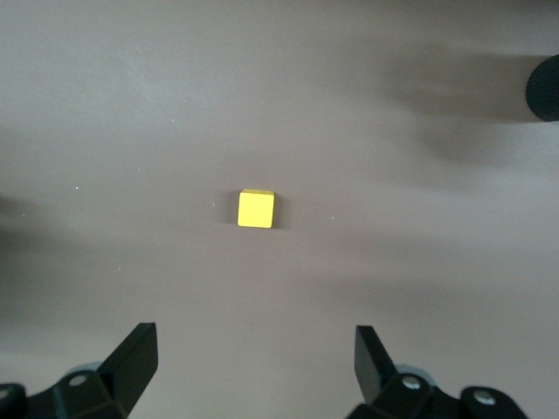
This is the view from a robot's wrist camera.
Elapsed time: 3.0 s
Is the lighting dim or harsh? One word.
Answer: Dim
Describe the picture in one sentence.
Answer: A small yellow block sits on a plain grey surface, with black gripper parts at the bottom and a dark rounded object at the right edge.
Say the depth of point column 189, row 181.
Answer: 0.538 metres
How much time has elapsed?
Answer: 3.0 s
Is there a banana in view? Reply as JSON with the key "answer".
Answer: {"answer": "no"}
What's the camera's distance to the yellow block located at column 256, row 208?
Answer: 0.493 metres
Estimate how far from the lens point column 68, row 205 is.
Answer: 0.547 metres
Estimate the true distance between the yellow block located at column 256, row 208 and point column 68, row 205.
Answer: 0.315 metres
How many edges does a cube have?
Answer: 12 edges
